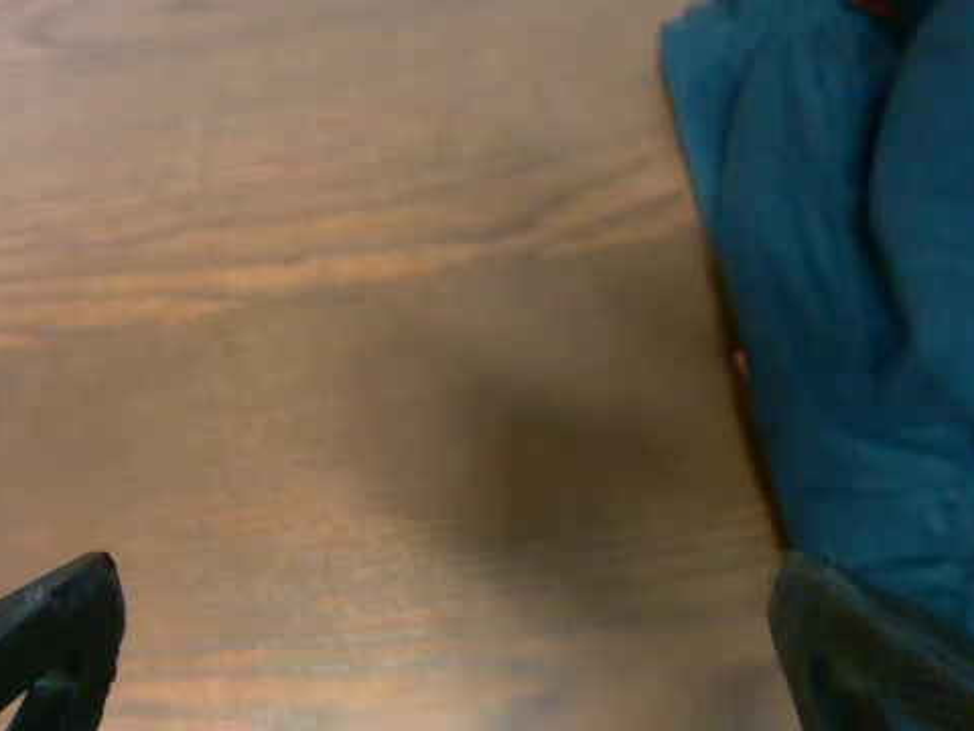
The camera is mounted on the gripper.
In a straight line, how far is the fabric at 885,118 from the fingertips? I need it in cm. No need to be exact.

29 centimetres

